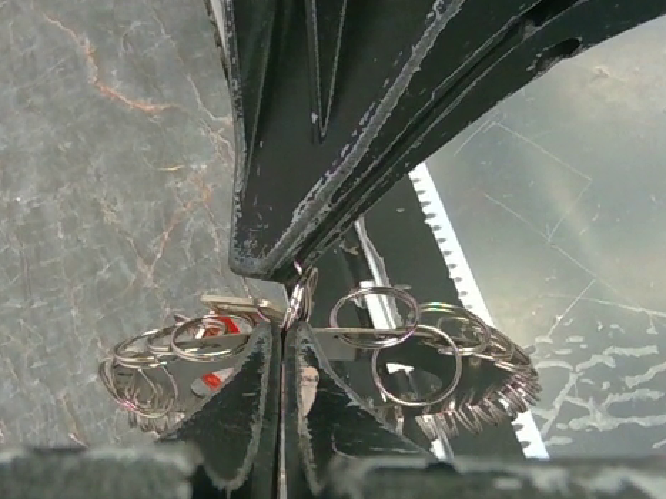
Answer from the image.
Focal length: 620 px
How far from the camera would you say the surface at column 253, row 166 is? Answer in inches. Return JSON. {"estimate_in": 6}
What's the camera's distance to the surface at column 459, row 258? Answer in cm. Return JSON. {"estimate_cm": 46}
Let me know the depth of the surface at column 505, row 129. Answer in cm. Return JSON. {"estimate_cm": 50}
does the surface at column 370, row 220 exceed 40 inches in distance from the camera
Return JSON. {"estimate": false}
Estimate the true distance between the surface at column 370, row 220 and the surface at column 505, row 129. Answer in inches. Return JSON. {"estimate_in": 5}
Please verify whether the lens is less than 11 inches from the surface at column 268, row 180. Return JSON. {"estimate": true}
